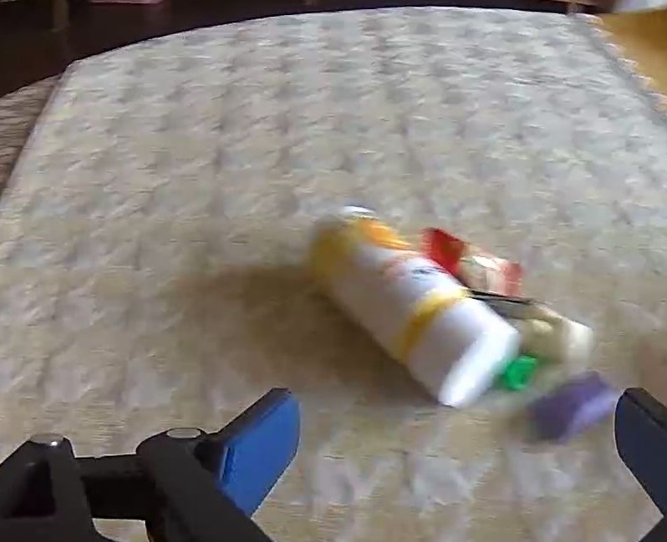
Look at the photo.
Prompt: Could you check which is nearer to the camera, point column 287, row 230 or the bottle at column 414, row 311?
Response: The bottle at column 414, row 311 sits closer.

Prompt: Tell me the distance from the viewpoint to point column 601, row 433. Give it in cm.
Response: About 26.6 cm from the camera.

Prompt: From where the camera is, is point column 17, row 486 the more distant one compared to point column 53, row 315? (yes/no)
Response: no

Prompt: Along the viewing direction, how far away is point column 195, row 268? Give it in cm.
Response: That's 34.7 cm.

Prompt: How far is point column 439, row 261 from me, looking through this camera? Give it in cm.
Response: 32.2 cm, roughly.

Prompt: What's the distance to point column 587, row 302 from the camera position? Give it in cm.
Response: About 32.5 cm from the camera.

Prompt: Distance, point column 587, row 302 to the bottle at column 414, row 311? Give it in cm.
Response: Roughly 11.8 cm in a straight line.

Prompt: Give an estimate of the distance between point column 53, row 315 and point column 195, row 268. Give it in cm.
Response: I'd say 8.6 cm.

